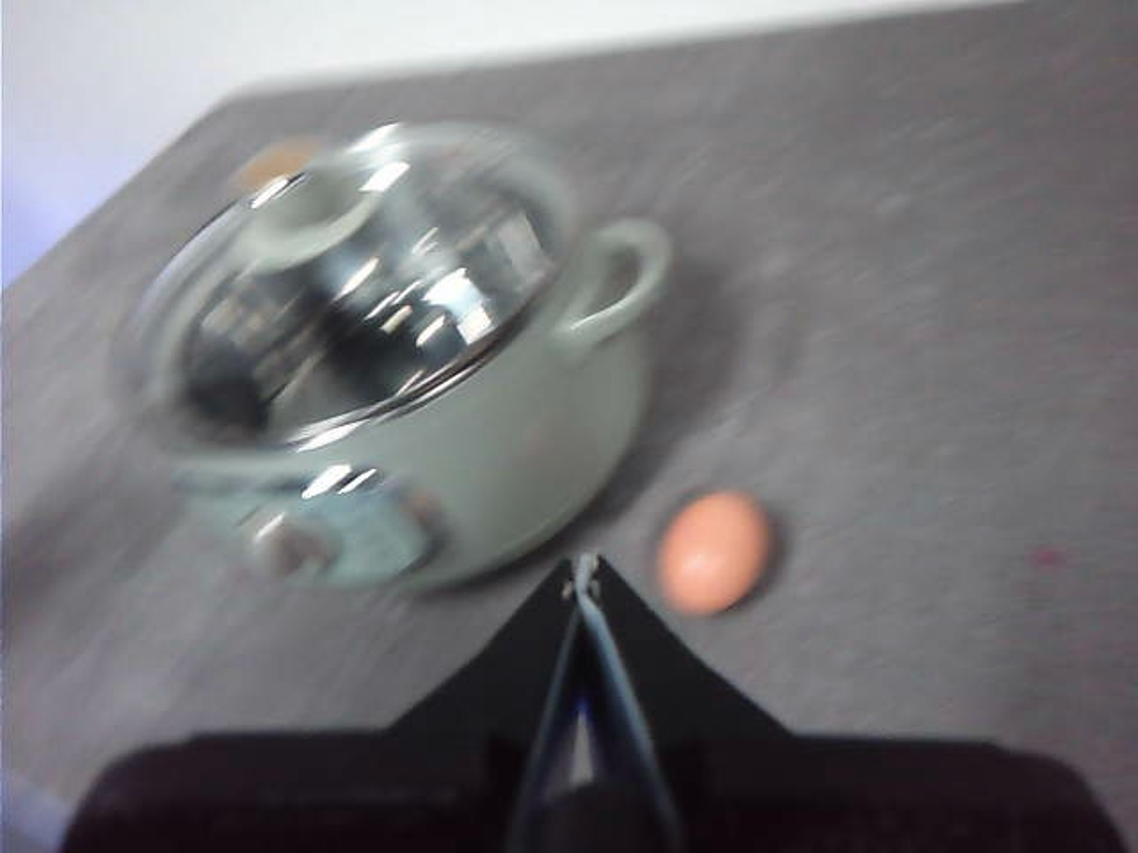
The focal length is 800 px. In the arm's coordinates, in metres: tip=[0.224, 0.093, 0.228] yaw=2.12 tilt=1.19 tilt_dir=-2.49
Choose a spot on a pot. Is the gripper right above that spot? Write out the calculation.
Pot: pixel (480, 445)
Where the gripper would land: below the picture
Gap right in the picture: about -0.071 m
Gap up in the picture: about 0.154 m
Picture right, in the arm's axes = (cos(yaw), sin(yaw)) = (cos(2.12), sin(2.12)) = (-0.522, 0.853)
Picture up, in the arm's axes = (-sin(yaw), cos(yaw)) = (-0.853, -0.522)
Move = gap right * picture right + gap up * picture up = -0.071 * (-0.522, 0.853) + 0.154 * (-0.853, -0.522) = (-0.094, -0.141) m
Target = tip + move = (0.224, 0.093) + (-0.094, -0.141) = (0.130, -0.048) m
Length of the move = sqrt((-0.094)^2 + (-0.141)^2) = 0.169 m
Lined up (within 0.02 m)? 0.169 >= 0.02, so no
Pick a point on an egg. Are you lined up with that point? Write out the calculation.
Egg: pixel (715, 551)
Where the gripper would land: below the picture
Gap right in the picture: about 0.016 m
Gap up in the picture: about 0.134 m
Picture right, in the arm's axes = (cos(yaw), sin(yaw)) = (cos(2.12), sin(2.12)) = (-0.522, 0.853)
Picture up, in the arm's axes = (-sin(yaw), cos(yaw)) = (-0.853, -0.522)
Move = gap right * picture right + gap up * picture up = 0.016 * (-0.522, 0.853) + 0.134 * (-0.853, -0.522) = (-0.123, -0.056) m
Target = tip + move = (0.224, 0.093) + (-0.123, -0.056) = (0.101, 0.037) m
Length of the move = sqrt((-0.123)^2 + (-0.056)^2) = 0.135 m
Lined up (within 0.02 m)? 0.135 >= 0.02, so no
